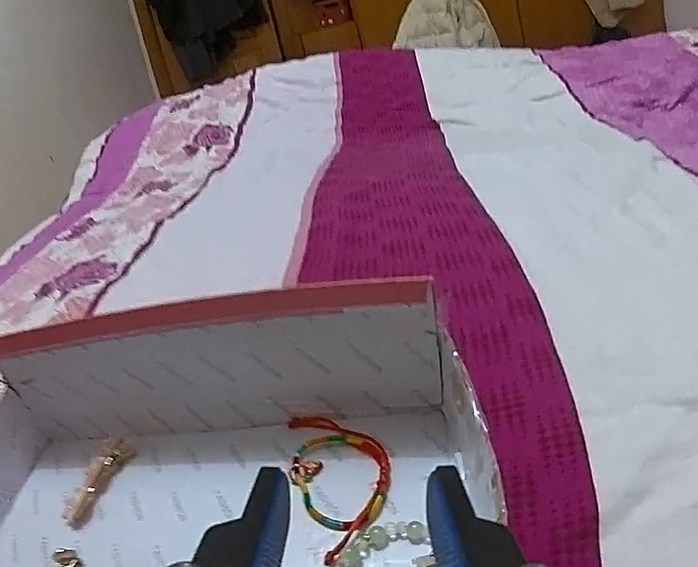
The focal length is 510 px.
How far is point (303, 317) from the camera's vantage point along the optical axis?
232mm

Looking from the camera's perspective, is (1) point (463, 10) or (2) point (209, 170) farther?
(1) point (463, 10)

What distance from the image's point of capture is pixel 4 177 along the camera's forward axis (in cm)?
175.5

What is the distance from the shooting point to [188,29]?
265.2 cm

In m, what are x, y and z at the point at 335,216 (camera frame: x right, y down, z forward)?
(-0.014, -0.069, 0.524)

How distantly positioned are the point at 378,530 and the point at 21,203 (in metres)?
2.229

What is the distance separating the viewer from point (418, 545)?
0.188 metres

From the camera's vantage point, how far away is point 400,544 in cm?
19.2

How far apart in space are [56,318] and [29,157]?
194.8 centimetres

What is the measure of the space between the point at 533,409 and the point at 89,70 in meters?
2.857

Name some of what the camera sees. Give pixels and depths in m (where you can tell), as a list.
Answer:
- small gold earring [68,561]: 0.200 m
- white open box [221,341]: 0.245 m
- bed cover [685,292]: 0.296 m
- pink hair clip [101,482]: 0.250 m
- rainbow cord bracelet [346,474]

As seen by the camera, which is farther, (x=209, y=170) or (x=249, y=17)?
(x=249, y=17)

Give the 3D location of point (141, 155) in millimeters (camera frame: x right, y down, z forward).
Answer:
(-457, -295, 1044)

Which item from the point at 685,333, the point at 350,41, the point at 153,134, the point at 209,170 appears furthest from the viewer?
the point at 350,41

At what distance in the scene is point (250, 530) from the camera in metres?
0.086

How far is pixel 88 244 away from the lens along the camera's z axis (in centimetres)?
65.7

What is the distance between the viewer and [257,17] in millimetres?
2701

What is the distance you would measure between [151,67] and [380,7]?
159.0 centimetres
